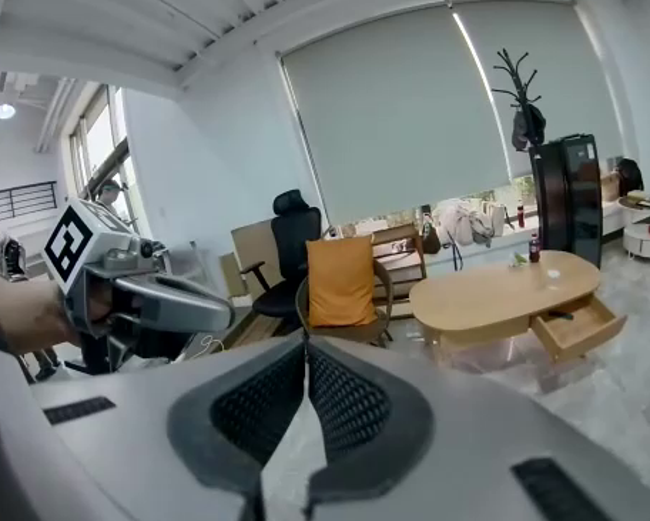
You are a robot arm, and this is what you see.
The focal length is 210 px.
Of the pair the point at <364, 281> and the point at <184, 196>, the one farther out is the point at <184, 196>.
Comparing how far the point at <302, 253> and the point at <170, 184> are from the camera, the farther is the point at <170, 184>.
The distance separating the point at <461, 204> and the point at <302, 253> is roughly 1.43 m.
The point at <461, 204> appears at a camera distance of 1.67 m.
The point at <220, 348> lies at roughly 1.57 m from the camera.
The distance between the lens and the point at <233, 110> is 1.66 m.
